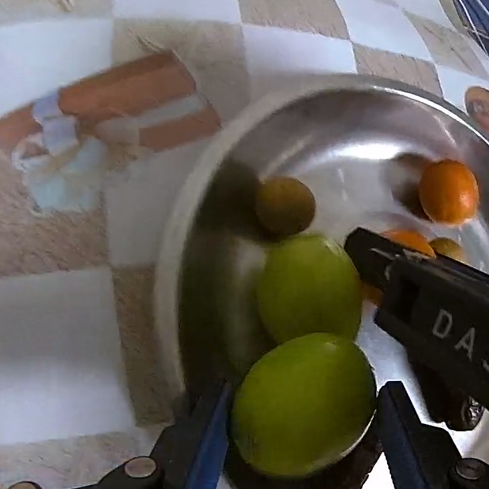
**If the green fruit @ <306, 400>'s image x-coordinate (increasing rightward) were mistakenly reported using the orange @ <447, 185>'s, would the value be too small or too large?**
too large

**To drag the orange @ <447, 185> away from the green fruit @ <306, 400>, should I pull it leftward in the picture?**
no

**Of the statements the green fruit @ <306, 400> is nearer or the orange @ <447, 185> is nearer, regarding closeness to the lens, which one is an error?**
the orange is nearer

